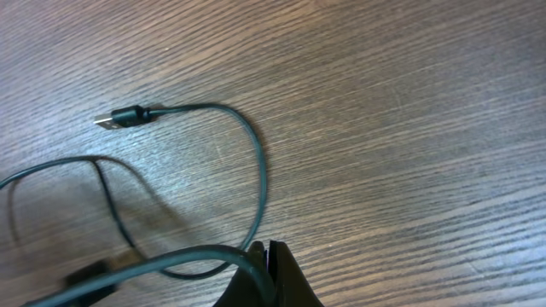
Which object has the greater depth, point (52, 44) or point (485, 111)? Reply in plain English.
Between point (52, 44) and point (485, 111), the object deeper in the scene is point (52, 44).

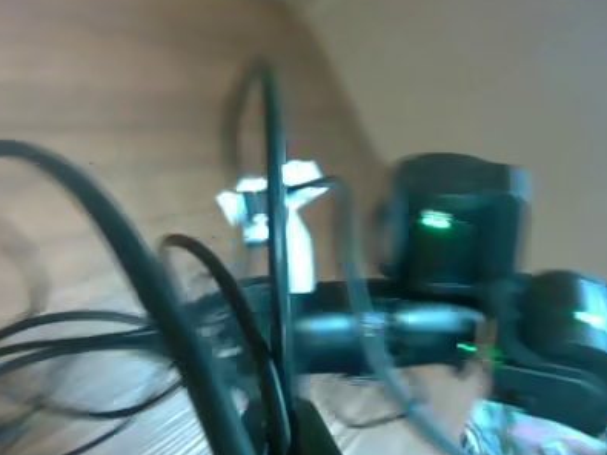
Which object has the greater depth, point (323, 54) or point (111, 45)? Reply in plain English.
Between point (323, 54) and point (111, 45), the object deeper in the scene is point (323, 54).

